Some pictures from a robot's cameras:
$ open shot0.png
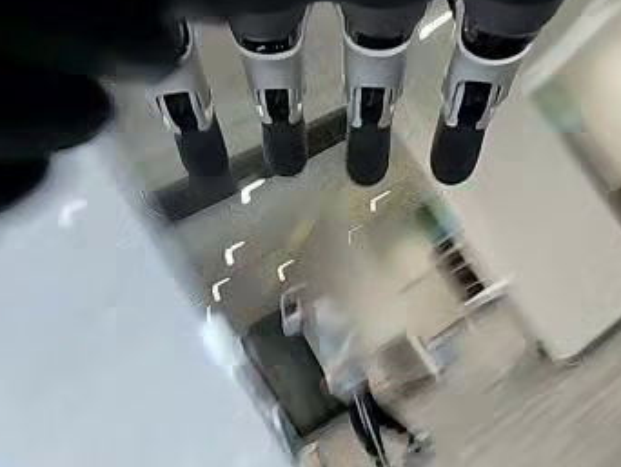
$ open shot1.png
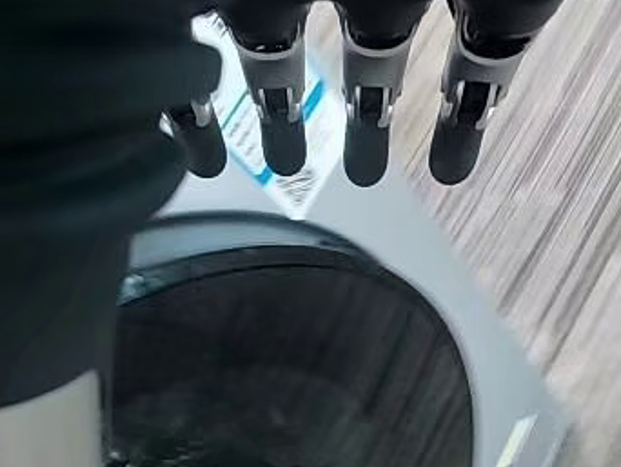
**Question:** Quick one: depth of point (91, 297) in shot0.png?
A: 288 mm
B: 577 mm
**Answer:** B

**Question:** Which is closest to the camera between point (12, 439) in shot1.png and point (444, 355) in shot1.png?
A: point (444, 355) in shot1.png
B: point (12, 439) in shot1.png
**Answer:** B

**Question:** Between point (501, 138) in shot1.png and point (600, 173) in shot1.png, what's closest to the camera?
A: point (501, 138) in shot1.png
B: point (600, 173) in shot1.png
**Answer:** B

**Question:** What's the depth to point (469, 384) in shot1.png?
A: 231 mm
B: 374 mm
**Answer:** B

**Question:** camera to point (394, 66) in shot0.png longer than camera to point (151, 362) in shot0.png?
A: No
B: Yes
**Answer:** A

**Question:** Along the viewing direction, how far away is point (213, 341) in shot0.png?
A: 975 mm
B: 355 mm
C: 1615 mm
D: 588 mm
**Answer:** D

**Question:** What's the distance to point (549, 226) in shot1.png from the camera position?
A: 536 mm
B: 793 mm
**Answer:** B

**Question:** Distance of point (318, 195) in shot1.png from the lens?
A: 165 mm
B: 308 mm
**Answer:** B

